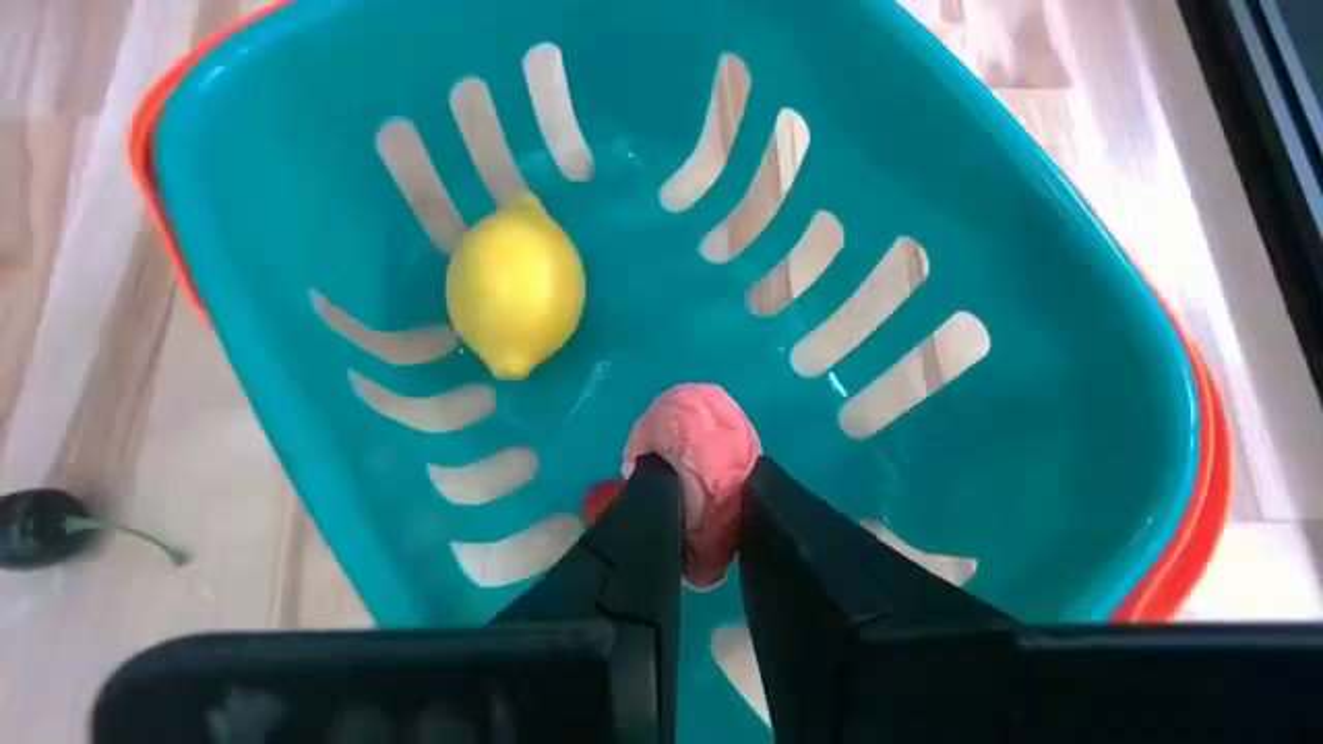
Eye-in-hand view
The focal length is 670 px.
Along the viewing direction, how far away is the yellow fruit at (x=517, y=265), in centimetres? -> 20.1cm
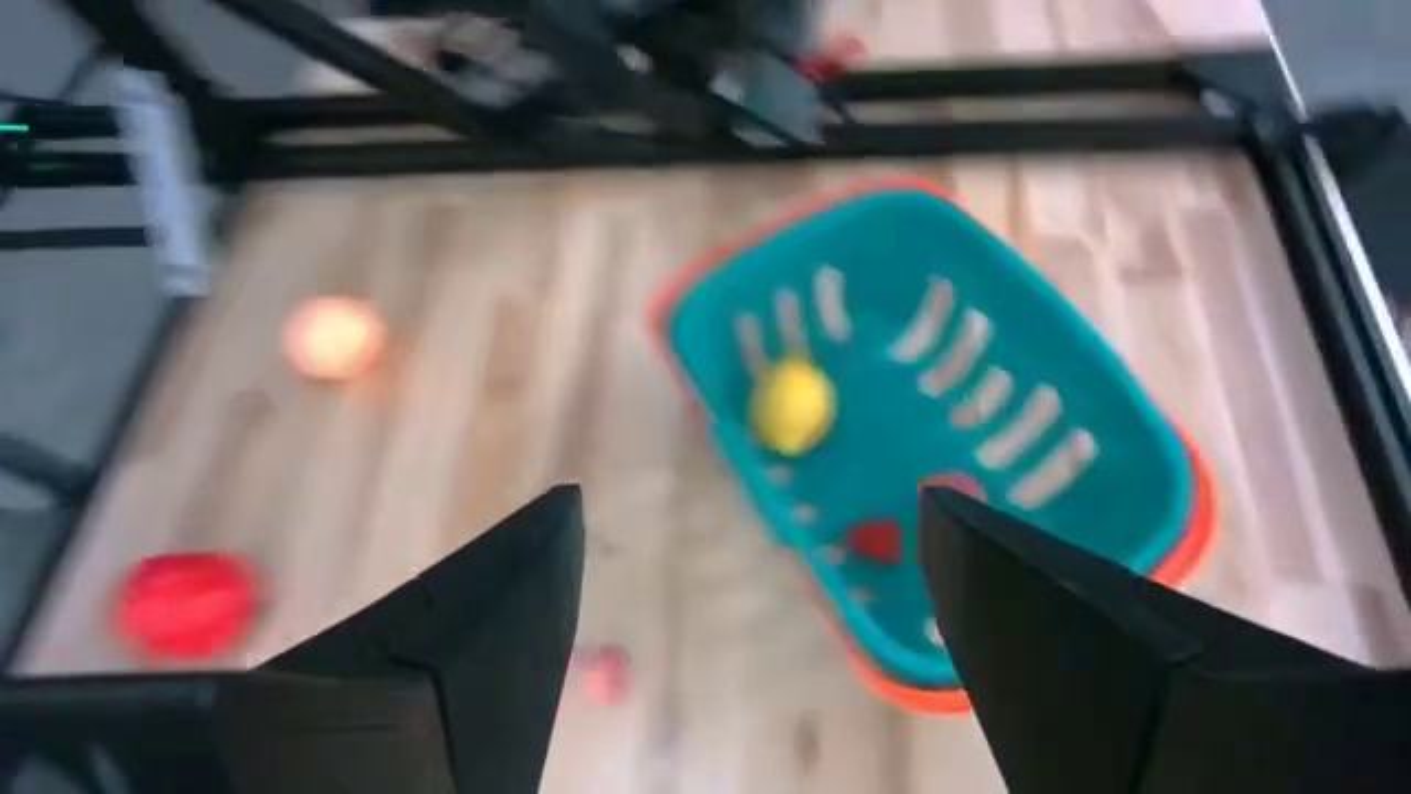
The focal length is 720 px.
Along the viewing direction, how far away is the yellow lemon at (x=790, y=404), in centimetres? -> 37.5cm
